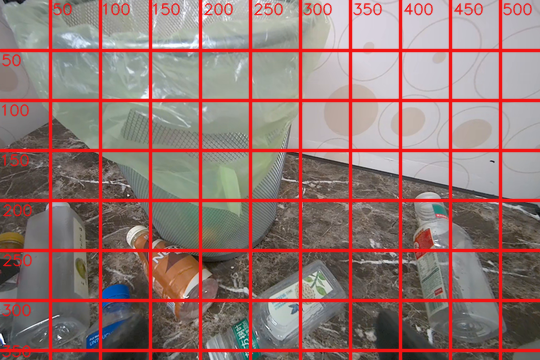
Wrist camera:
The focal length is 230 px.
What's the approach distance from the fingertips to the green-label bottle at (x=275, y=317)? Around 10.6 cm
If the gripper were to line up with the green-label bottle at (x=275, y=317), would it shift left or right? Right
